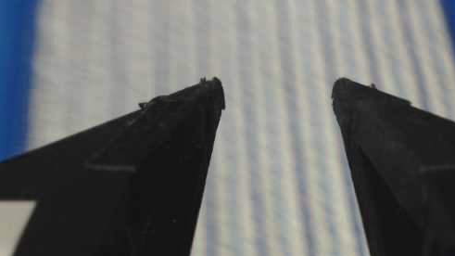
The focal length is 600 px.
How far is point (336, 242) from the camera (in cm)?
33.7
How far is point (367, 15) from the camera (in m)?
0.412
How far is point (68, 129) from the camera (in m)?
0.373
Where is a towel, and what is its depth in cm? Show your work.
Pixel: (235, 4)
Opposite edges: (35, 52), (453, 52)
Span in pixels = 453 - 35 = 418 px
True span: about 27.8 cm
Depth = focal length * true span / span in pixels = 600 * 27.8 / 418 = 39.9 cm
